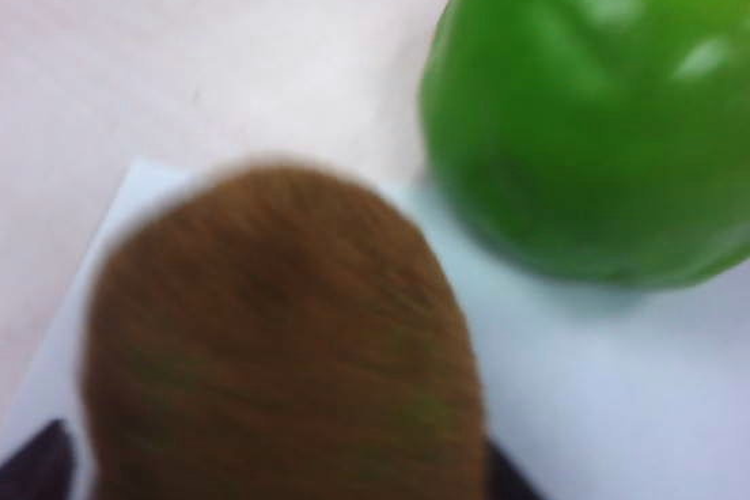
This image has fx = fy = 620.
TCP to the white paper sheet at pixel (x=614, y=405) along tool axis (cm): 2
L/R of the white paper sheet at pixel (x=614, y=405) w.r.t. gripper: right
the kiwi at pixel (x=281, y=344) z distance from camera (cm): 9
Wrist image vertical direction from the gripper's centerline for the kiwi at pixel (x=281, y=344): up
